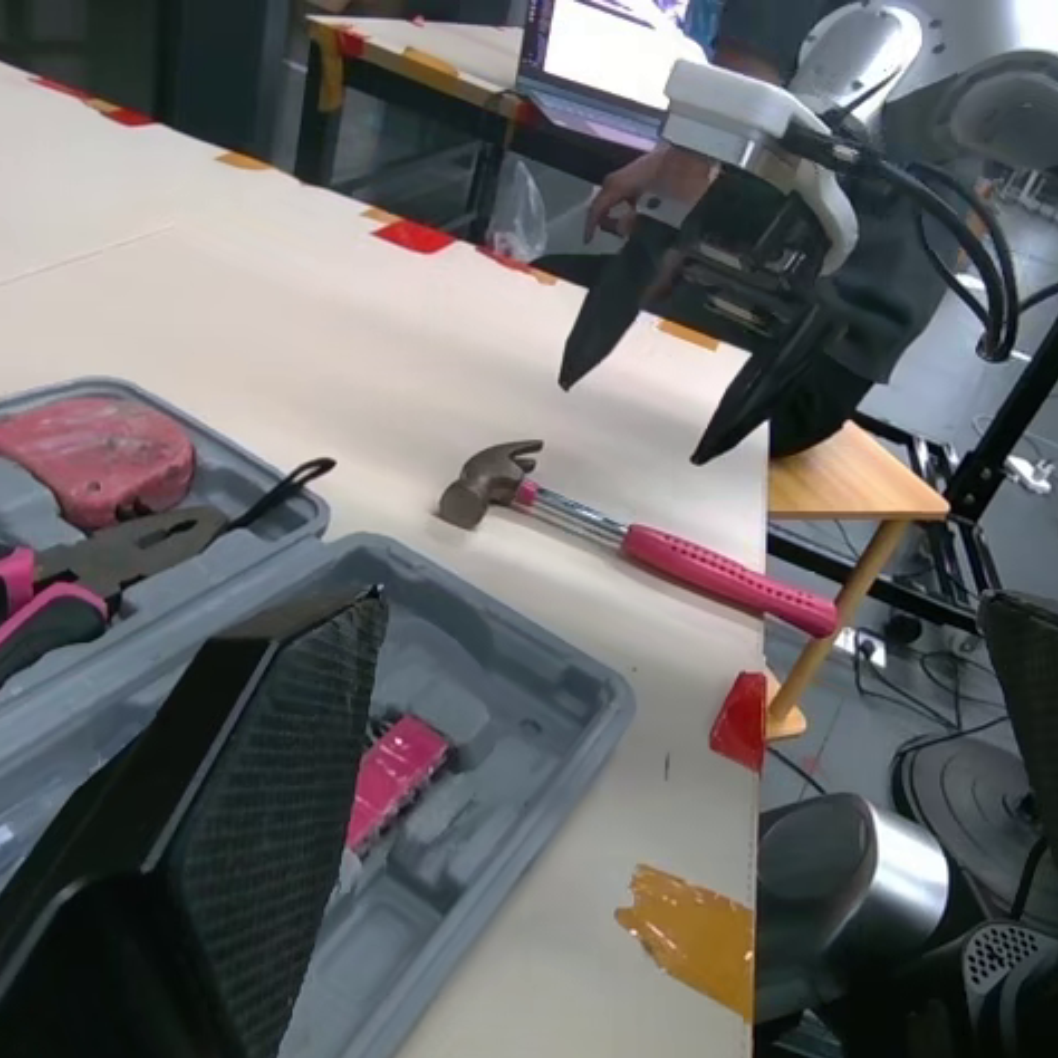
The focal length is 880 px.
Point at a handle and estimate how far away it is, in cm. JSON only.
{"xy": [672, 556], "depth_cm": 39.2}
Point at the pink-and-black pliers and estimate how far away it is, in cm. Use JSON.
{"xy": [56, 597], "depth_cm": 24.4}
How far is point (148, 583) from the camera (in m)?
0.265
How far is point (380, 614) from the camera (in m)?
0.102
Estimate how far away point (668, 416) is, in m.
0.531
